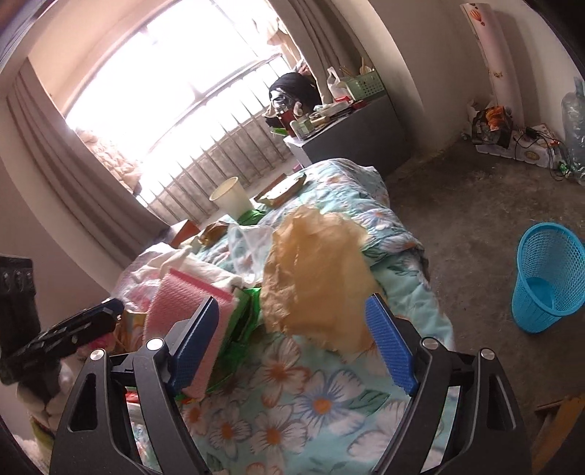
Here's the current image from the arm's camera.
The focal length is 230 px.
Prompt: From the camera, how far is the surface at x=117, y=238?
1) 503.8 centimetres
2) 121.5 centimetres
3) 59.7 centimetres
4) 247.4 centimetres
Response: 2)

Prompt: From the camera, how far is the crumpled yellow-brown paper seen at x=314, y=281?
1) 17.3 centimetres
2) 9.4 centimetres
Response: 1)

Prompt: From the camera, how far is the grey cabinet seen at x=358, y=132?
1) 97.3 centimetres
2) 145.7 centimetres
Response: 1)

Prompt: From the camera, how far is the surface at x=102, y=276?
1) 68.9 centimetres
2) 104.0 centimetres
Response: 2)

